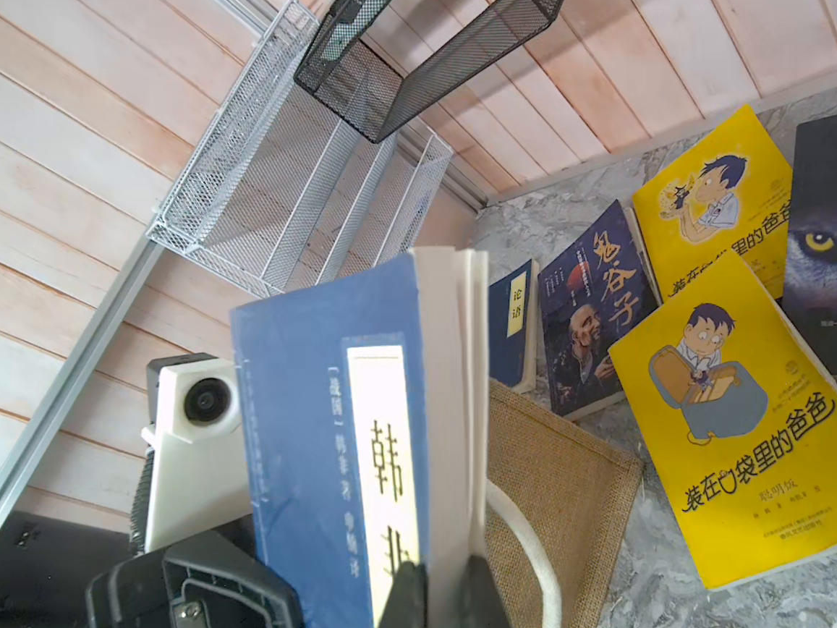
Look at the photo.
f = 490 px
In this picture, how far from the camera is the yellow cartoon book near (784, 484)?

The yellow cartoon book near (784, 484) lies at roughly 345 millimetres from the camera.

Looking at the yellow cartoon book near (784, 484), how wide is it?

The yellow cartoon book near (784, 484) is roughly 148 millimetres across.

